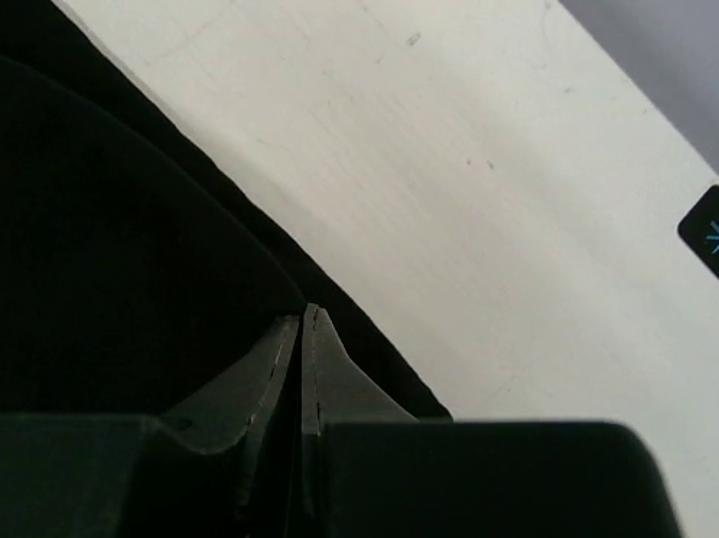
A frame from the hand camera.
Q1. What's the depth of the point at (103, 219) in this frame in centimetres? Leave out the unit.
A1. 19.9

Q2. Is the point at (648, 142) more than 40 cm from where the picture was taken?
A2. no

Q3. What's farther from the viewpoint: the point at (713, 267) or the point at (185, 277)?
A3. point at (713, 267)

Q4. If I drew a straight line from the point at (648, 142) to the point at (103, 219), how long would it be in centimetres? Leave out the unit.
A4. 23.6

